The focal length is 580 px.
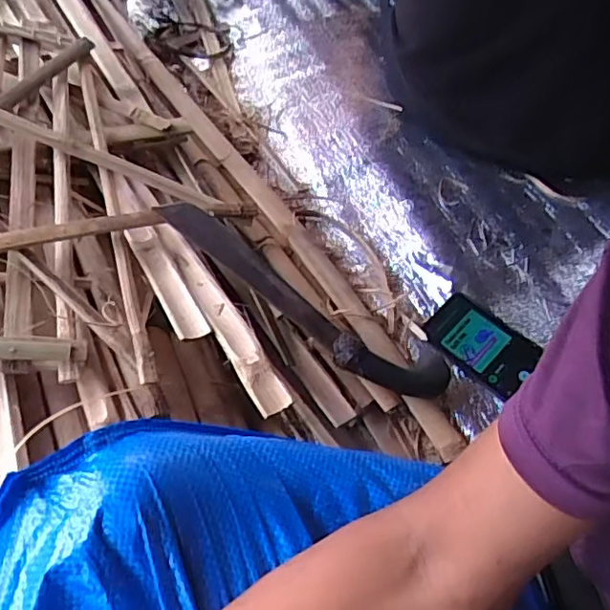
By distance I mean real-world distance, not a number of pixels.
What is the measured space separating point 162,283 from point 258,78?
1.709ft

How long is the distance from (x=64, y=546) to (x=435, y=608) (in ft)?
0.692

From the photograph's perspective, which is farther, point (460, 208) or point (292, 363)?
point (460, 208)

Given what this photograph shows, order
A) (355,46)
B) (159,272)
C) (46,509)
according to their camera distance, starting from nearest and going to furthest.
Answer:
(46,509) < (159,272) < (355,46)

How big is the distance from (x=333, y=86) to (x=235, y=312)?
0.516 m

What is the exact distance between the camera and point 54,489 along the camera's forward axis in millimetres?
366

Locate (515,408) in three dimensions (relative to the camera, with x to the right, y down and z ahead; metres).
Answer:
(0.106, 0.052, 0.290)

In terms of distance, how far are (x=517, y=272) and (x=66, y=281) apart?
1.805 ft

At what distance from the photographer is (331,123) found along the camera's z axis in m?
0.903

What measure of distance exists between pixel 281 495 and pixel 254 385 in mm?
171

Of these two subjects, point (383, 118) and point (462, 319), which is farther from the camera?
point (383, 118)

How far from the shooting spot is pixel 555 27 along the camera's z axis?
69.1cm

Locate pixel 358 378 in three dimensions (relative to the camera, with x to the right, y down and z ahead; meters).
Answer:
(0.057, 0.079, 0.621)

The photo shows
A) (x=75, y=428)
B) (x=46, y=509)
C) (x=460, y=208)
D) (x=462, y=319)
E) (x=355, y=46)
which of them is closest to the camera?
(x=46, y=509)

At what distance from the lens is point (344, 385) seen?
0.632 metres

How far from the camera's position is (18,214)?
1.935 feet

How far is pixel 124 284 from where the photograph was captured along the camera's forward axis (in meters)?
0.569

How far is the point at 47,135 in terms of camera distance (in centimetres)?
62.8

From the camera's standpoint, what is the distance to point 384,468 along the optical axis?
0.443 meters

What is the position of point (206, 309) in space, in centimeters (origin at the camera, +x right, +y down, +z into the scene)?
(-10.3, 0.4, 60.1)

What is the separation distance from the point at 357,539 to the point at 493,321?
45.2 centimetres

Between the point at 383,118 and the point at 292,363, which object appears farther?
the point at 383,118

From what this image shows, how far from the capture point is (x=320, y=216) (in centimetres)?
82.4
